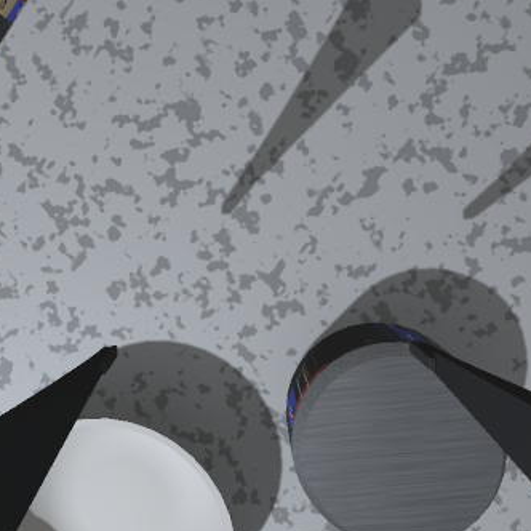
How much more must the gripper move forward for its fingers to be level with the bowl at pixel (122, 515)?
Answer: 0.053 m
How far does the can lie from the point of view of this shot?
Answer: 0.166 m
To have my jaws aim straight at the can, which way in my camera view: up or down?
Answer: down
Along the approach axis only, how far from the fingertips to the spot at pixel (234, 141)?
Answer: 0.056 m
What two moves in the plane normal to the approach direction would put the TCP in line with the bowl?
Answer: 0.064 m left, then 0.104 m down
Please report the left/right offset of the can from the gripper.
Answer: 0.051 m right
